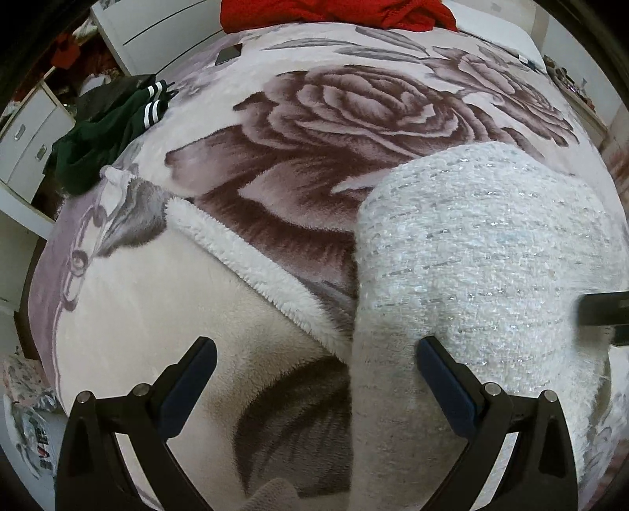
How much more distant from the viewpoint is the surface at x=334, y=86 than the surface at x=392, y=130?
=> 1.9 inches
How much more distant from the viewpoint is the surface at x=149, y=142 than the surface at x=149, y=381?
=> 6.1 inches
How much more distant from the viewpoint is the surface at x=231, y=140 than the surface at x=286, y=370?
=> 4.3 inches
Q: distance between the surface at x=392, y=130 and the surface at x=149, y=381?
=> 17.3 inches
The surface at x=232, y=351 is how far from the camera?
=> 8.1 inches
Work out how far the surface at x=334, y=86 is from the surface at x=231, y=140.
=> 8.1 inches
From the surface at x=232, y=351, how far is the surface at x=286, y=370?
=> 2.1 inches
